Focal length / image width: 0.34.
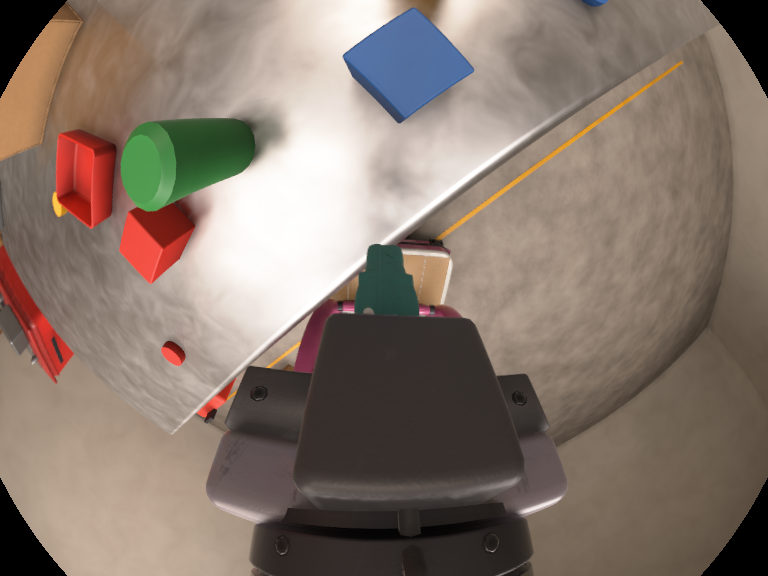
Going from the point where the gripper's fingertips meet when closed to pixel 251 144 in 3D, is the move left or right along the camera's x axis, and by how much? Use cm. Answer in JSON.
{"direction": "left", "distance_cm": 9.7}

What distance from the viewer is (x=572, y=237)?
1051 mm

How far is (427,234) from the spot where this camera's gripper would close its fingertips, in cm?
93.5

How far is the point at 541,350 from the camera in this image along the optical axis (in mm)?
1494

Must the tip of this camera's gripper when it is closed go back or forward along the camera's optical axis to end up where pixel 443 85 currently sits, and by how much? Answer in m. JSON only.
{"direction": "back", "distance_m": 0.066}

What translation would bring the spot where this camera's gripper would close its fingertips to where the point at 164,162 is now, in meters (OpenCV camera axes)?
(-0.100, -0.036, -0.090)

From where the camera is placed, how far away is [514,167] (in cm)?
89.0

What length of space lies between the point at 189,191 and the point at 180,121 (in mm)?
41

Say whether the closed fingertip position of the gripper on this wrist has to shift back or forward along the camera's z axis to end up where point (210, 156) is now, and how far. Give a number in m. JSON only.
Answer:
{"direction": "back", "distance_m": 0.060}

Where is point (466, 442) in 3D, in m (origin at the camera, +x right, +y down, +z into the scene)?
(0.011, 0.020, 0.029)

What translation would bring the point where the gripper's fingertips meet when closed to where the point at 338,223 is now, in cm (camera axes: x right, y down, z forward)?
(-3.5, -2.9, 2.7)

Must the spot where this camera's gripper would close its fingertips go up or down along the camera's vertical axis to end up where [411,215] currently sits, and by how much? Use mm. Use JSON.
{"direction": "up", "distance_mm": 35}

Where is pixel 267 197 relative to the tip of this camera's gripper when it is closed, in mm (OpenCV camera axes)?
(-92, -50, 13)

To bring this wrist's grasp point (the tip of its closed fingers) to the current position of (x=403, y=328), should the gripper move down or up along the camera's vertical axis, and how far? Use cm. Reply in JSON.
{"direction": "down", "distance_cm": 2.8}

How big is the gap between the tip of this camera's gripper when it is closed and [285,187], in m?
0.09

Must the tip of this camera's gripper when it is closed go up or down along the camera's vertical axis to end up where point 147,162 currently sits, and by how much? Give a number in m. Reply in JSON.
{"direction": "up", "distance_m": 0.038}

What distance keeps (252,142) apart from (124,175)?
0.322ft

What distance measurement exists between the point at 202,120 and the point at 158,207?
0.06 m

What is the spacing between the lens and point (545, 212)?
3.247ft

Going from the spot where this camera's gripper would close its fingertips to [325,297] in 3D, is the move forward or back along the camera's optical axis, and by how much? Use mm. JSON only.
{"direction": "forward", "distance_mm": 68}
